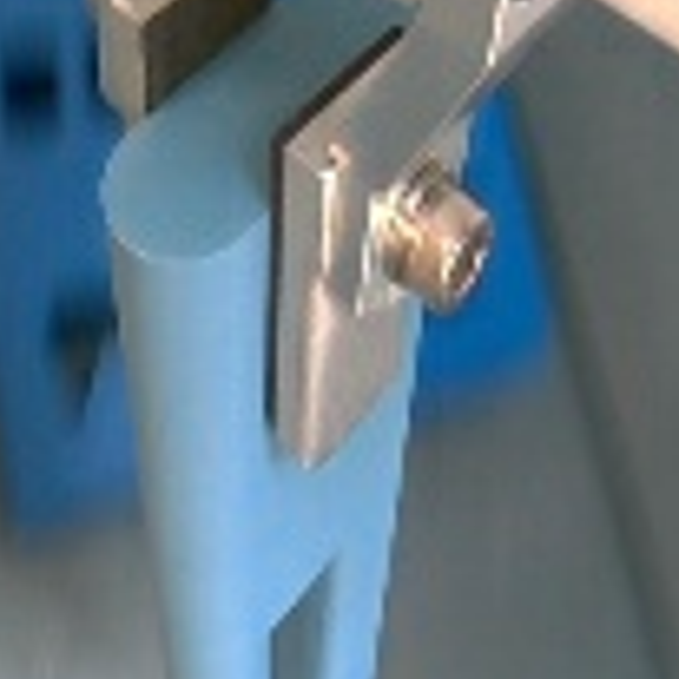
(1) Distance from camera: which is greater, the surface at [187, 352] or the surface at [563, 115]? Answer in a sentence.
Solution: Measured from the camera, the farther of the surface at [187, 352] and the surface at [563, 115] is the surface at [563, 115].
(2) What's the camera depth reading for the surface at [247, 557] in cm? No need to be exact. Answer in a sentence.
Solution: In camera coordinates, the surface at [247, 557] has a depth of 16 cm.
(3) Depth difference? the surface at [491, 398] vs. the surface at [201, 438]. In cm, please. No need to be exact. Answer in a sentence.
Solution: Compared with the surface at [201, 438], the surface at [491, 398] is farther from the lens by 35 cm.
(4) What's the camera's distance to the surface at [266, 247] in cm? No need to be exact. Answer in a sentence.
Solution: The depth of the surface at [266, 247] is 13 cm.
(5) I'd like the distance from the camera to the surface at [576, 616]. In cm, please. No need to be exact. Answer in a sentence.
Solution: Looking through the camera, the surface at [576, 616] is about 49 cm away.
